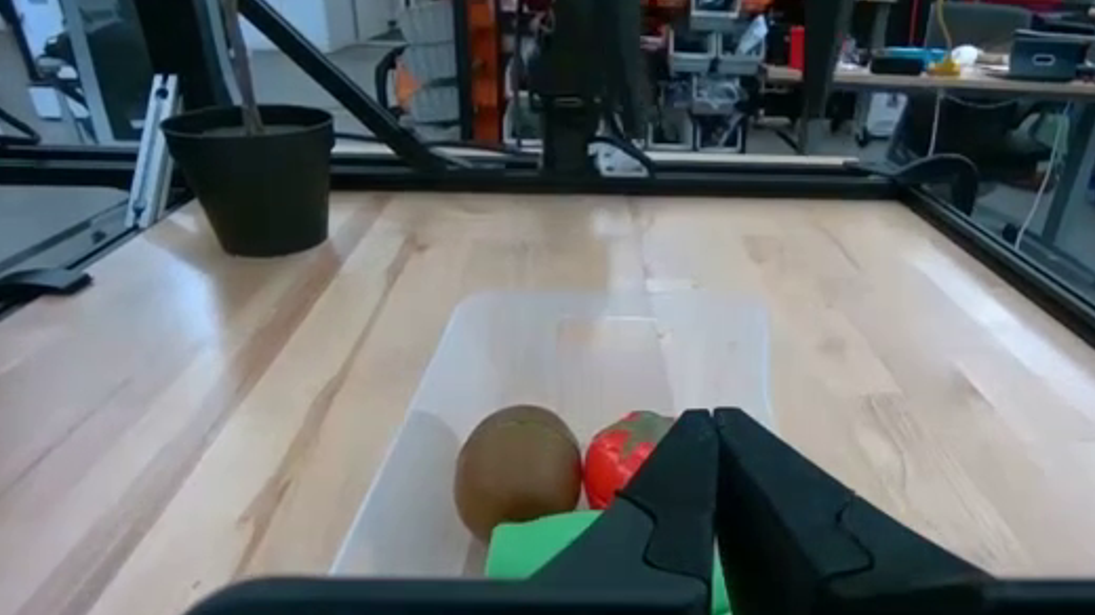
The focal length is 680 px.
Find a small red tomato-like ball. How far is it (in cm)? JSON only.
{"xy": [620, 451], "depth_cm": 27.3}
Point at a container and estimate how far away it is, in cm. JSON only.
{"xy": [586, 354], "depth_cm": 43.1}
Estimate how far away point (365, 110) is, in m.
0.658
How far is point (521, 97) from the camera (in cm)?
68.5
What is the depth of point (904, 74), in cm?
226.3
